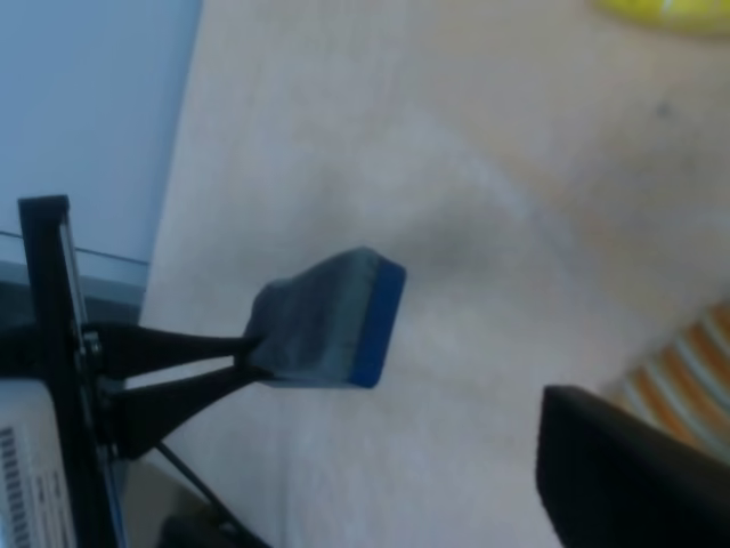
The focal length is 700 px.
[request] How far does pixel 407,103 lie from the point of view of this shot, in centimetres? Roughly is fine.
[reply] About 58 centimetres
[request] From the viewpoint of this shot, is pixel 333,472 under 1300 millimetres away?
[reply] Yes
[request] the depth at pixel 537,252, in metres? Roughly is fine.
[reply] About 0.45 metres
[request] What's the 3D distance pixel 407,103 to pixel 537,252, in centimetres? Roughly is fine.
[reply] About 19 centimetres
